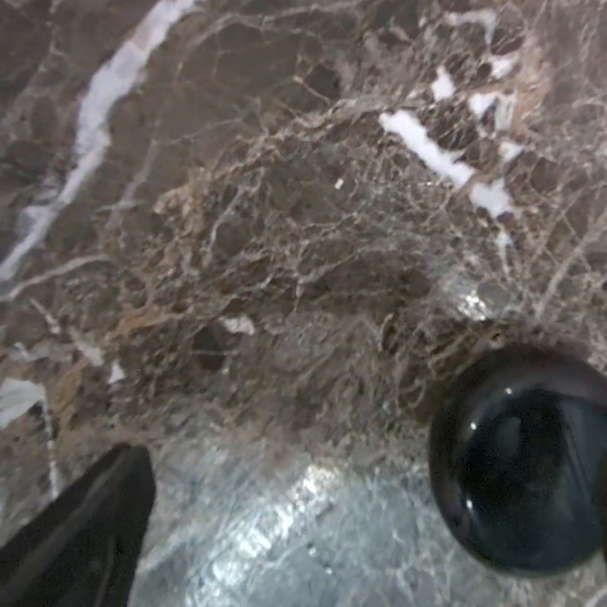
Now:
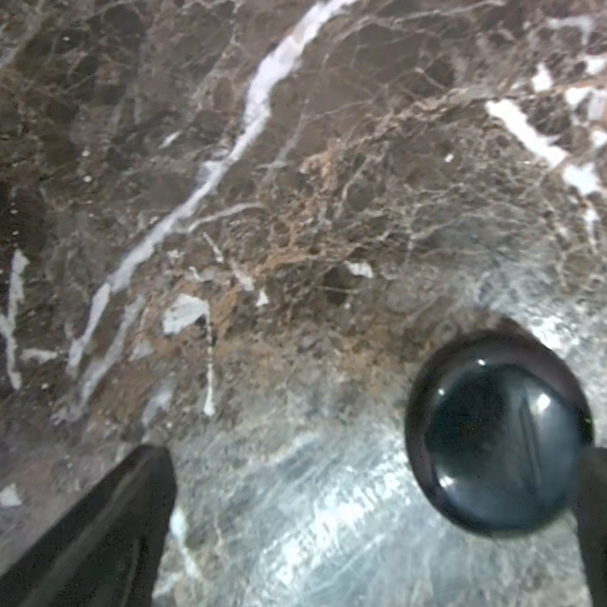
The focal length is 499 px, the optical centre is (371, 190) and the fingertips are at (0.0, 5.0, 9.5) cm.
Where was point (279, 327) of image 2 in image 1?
[141, 406]
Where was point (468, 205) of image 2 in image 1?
[365, 238]
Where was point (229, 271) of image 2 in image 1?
[69, 344]
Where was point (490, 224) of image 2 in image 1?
[391, 258]
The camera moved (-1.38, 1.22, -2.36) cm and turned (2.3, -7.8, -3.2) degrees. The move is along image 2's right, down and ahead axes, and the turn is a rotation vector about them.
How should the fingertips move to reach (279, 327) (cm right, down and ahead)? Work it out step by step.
Match in image 1: (141, 406)
Lens distortion: small
Without the rotation = (141, 406) rotated by (-2.3, 7.8, 3.2) degrees = (204, 407)
Disparity in y = 407 − 327 = 80 px
Pixels from centre = 407 − 190 = 217 px
Depth = (focal length × move down − pixels from centre × move ahead) / disparity = (499 × 1.22 − 217 × (-2.36)) / 80 = (608.78 − (-512.12)) / 80 = 1120.9 / 80 = 14.0 cm
Right of the camera ≈ -2.6 cm
Down from the camera ≈ 3.6 cm
Offset = (right, down, depth) − fingertips = (-2.6, 3.6, 14.0) − (0.0, 5.0, 9.5) = (-2.6, -1.4, 4.5) cm
If I closed now, would that point be between the fingertips? no
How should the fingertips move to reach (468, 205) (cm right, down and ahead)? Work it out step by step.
Match in image 1: (365, 238)
Lens distortion: small
Without the rotation = (365, 238) rotated by (-2.3, 7.8, 3.2) degrees = (430, 260)
Disparity in y = 260 − 205 = 55 px
Pixels from centre = 260 − 190 = 70 px
Depth = (focal length × move down − pixels from centre × move ahead) / disparity = (499 × 1.22 − 70 × (-2.36)) / 55 = (608.78 − (-165.2)) / 55 = 773.98 / 55 = 14.1 cm
Right of the camera = (x − centre x) × depth / focal length = (468 − 371) × 14.1 / 499 = 2.7 cm
Down from the camera = (y − centre y) × depth / focal length = (205 − 190) × 14.1 / 499 = 0.4 cm
Offset = (right, down, depth) − fingertips = (2.7, 0.4, 14.1) − (0.0, 5.0, 9.5) = (2.7, -4.6, 4.6) cm
If I closed now, would that point be between the fingertips? no
